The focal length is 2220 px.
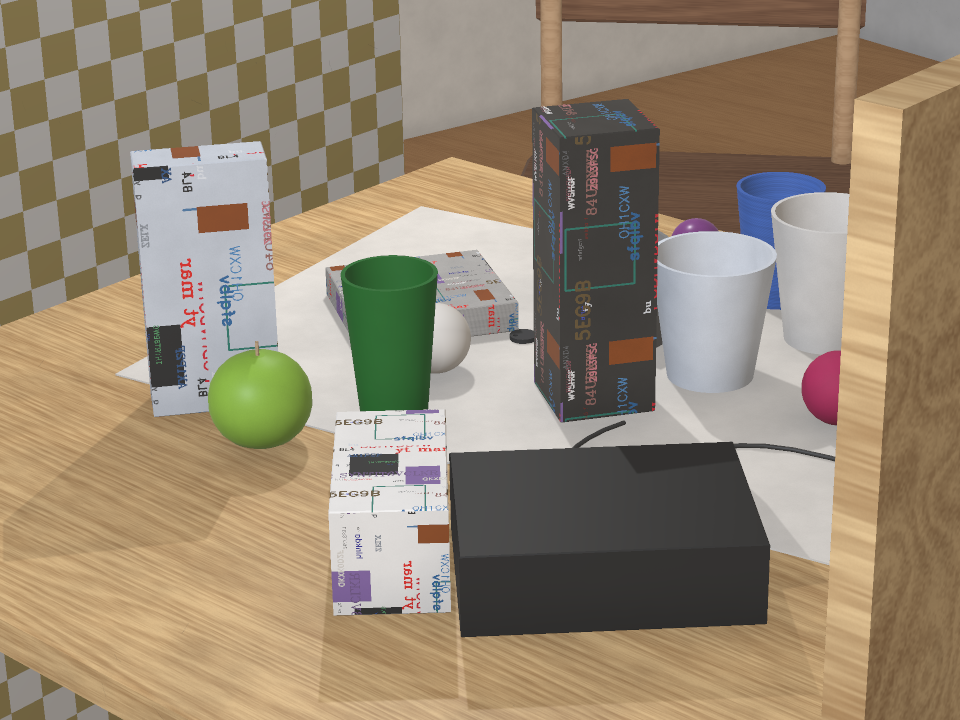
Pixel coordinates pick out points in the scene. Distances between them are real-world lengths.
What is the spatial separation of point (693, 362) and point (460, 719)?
1.477 ft

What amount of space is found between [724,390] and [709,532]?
1.041 ft

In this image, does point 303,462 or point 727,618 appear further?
point 303,462

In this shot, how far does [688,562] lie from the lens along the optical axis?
1.287 m

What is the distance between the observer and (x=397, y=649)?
4.238 ft

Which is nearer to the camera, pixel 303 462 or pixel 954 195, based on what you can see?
pixel 954 195

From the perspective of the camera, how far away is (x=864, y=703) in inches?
34.63

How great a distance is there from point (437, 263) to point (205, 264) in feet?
0.931

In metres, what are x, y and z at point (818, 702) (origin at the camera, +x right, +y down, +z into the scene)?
(0.188, 0.190, 1.233)

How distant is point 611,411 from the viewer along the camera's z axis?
156.8 centimetres

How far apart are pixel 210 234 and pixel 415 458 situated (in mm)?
271

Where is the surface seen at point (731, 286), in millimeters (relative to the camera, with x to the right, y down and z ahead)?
(176, -52, 1558)

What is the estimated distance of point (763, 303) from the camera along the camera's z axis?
5.201 feet

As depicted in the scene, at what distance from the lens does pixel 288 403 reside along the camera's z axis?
1.504 meters

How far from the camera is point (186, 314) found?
5.102ft

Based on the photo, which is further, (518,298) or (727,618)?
(518,298)

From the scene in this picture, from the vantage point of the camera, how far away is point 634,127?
4.900 feet
